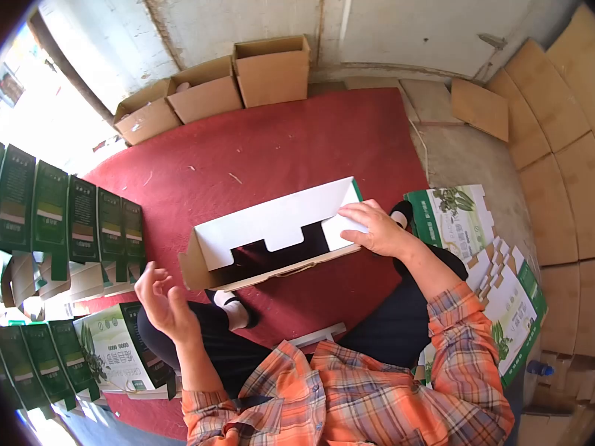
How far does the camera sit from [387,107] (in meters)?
0.83

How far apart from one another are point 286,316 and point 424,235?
585 millimetres

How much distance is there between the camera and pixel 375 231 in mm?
358

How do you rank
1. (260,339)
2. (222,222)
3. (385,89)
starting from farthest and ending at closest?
(385,89), (260,339), (222,222)

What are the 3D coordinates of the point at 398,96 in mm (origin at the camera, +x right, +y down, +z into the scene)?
(436, -557, 817)

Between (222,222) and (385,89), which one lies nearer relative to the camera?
(222,222)

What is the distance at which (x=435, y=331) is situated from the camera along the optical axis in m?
0.31

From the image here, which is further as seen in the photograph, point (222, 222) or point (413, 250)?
point (222, 222)

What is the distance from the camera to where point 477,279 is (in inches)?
26.44

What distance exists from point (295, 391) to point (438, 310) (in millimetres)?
265

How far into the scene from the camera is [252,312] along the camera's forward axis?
28.77 inches

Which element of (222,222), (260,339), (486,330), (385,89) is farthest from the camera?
(385,89)

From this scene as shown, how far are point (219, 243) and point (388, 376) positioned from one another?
0.39m

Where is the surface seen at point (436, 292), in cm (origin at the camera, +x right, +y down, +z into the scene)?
(22.2, 11.3, 30.6)

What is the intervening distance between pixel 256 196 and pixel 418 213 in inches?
24.18

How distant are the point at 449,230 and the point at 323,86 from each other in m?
0.85

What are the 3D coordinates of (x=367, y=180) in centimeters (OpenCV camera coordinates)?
(26.8, -16.3, 83.8)

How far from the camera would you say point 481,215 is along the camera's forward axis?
2.536ft

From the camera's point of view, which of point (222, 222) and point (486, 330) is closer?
point (486, 330)

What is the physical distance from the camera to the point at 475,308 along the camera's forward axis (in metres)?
0.26

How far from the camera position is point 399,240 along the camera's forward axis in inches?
13.26

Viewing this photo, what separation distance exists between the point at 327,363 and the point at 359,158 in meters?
0.73

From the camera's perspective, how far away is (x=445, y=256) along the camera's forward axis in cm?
41.3
